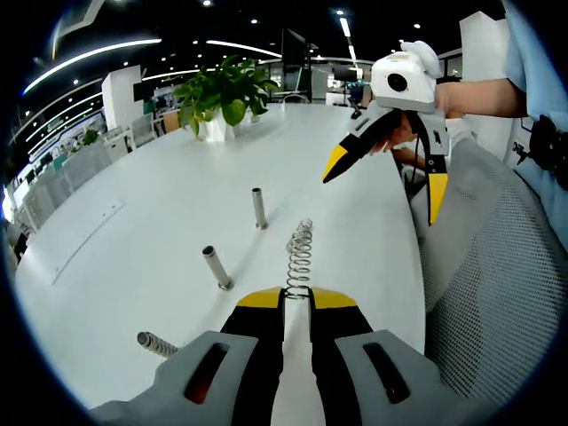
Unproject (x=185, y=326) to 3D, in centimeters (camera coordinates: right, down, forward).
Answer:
(-10.6, 11.9, 13.7)

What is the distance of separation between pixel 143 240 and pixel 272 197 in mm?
233

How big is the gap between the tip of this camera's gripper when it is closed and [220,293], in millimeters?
103

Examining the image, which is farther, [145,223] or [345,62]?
[345,62]

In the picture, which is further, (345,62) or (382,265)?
(345,62)

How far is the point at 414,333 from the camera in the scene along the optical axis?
0.123 m

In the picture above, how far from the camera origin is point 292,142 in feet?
1.840

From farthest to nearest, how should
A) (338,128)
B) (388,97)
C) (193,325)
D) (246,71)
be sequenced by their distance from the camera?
(338,128) > (246,71) > (388,97) > (193,325)

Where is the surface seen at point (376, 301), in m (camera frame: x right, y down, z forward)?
(0.087, 0.097, 0.161)

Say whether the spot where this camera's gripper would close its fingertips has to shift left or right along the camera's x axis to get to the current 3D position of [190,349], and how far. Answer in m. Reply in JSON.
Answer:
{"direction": "left", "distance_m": 0.040}

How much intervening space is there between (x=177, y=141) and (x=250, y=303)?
86.6 cm

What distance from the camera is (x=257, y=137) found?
2.063ft

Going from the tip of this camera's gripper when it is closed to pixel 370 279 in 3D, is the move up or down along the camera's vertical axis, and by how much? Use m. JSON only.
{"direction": "down", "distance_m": 0.021}

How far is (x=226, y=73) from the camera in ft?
1.441

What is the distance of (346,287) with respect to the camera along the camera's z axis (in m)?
0.178

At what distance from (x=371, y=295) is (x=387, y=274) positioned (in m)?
0.035

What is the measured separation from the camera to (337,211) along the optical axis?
0.924ft

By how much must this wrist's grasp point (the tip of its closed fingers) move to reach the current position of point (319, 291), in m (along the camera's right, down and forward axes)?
(0.014, -0.007, -0.010)

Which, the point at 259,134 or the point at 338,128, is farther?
the point at 338,128

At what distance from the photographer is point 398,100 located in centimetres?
16.4

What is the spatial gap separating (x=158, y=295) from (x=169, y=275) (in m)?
0.032

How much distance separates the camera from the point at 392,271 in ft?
0.619

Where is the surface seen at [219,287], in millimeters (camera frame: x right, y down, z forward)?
(-77, 85, 177)

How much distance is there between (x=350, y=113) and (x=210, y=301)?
4.456ft

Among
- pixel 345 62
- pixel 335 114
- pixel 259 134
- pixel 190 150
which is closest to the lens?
pixel 190 150

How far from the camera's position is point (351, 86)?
4.499 meters

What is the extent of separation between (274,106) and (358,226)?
143.7 centimetres
